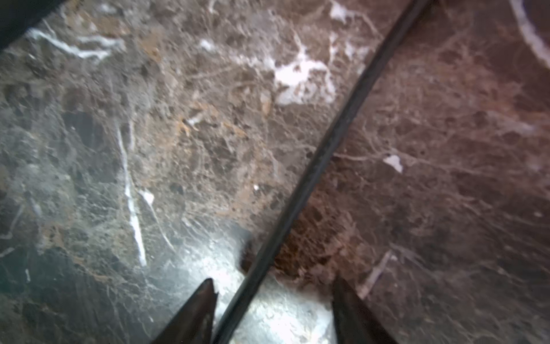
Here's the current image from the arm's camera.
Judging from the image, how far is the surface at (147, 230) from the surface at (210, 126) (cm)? The Euclidean distance from the surface at (147, 230) to the surface at (210, 126) measures 7.4 cm.
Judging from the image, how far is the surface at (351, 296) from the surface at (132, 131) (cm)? The Euclidean distance from the surface at (351, 296) to the surface at (132, 131) measures 14.8 cm.
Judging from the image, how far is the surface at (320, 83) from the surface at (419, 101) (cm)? The Euclidean distance from the surface at (320, 83) to the surface at (419, 101) measures 4.7 cm.
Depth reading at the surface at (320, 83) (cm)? The camera is separated from the surface at (320, 83) by 9.9 cm.
